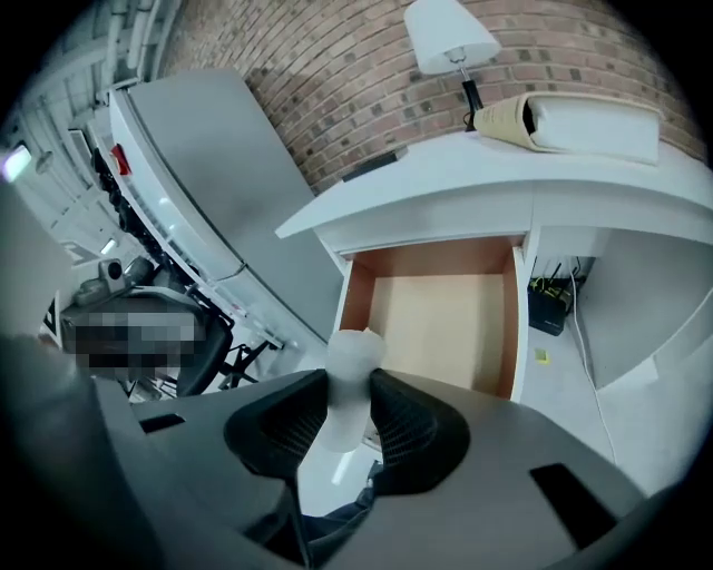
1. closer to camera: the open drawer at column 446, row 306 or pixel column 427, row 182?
pixel column 427, row 182
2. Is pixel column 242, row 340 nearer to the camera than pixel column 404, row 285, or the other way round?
pixel column 404, row 285
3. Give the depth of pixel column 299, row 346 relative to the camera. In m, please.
1.086
